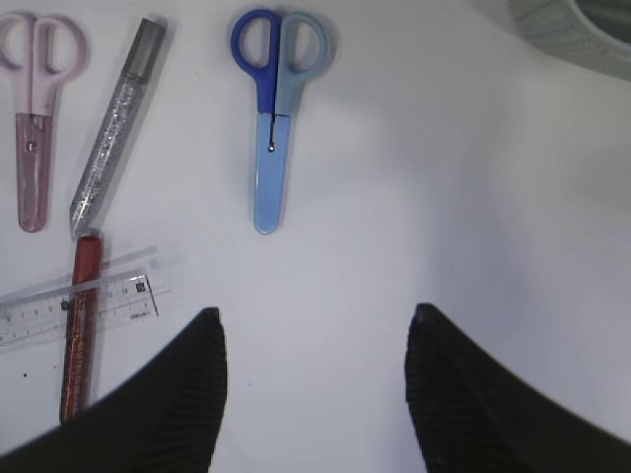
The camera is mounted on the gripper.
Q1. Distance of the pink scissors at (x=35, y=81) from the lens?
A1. I'd estimate 277 millimetres.

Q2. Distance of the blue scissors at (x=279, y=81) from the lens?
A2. I'd estimate 267 millimetres.

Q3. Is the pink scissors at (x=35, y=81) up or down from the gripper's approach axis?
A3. It's up.

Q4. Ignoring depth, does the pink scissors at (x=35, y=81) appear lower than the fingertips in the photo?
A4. No.

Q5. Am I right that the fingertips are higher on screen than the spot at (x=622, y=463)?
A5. Yes.

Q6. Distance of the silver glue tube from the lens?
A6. I'd estimate 267 millimetres.

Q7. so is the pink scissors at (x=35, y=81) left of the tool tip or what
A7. Yes.

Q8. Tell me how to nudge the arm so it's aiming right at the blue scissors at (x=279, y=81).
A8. Move 15 millimetres left and 31 millimetres up.

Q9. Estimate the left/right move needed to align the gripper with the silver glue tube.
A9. It comes to 98 millimetres left.

